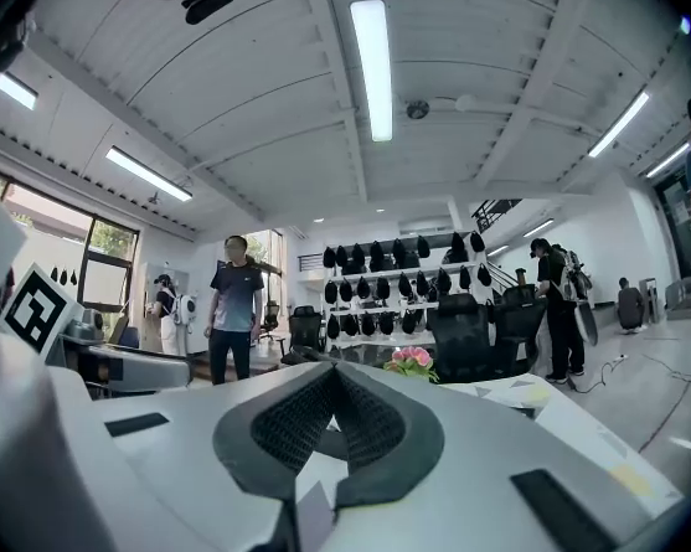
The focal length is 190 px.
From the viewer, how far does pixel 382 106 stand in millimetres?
1169

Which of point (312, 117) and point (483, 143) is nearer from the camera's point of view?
point (312, 117)

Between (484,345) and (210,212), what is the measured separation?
4392 millimetres

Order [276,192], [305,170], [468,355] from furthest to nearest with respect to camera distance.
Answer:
1. [276,192]
2. [305,170]
3. [468,355]

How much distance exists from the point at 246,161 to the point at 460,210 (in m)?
3.140

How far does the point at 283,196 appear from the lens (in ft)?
9.422

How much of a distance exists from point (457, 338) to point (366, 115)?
2.256m

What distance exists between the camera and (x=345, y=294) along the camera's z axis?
216.3 cm

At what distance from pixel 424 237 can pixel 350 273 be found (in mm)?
1021

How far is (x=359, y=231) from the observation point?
6.537 m

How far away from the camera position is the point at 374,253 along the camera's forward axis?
7.279 ft

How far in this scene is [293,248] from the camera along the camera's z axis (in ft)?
20.689

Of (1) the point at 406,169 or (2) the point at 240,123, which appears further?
(1) the point at 406,169

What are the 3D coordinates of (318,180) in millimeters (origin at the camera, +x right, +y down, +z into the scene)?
(-395, -1424, 2586)

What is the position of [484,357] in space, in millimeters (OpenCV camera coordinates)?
(1133, 664, 1278)

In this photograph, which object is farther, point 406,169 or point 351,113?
point 406,169

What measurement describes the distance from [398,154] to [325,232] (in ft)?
14.727

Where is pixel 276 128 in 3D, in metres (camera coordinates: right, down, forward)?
(-0.717, -1.567, 1.595)

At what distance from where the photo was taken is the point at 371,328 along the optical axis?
2.049 metres

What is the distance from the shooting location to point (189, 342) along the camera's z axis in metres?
2.987

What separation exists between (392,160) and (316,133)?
1077 millimetres

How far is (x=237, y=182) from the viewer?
234.5 centimetres

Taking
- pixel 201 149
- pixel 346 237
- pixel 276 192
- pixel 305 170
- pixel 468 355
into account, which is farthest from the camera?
pixel 346 237
